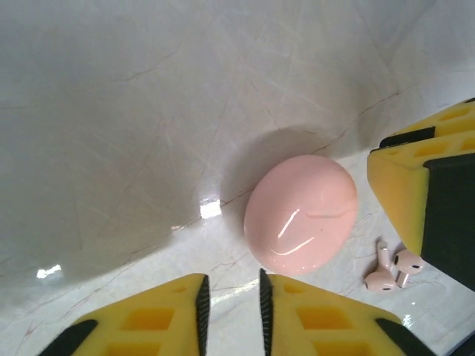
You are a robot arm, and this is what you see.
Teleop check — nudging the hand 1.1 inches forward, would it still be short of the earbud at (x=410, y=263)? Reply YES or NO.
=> YES
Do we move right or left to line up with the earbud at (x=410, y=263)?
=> right
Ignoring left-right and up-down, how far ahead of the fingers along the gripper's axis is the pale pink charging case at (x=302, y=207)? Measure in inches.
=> 0.8 inches
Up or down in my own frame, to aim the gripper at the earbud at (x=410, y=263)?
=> down
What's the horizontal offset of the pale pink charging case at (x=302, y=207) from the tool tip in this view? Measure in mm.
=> right: 24 millimeters
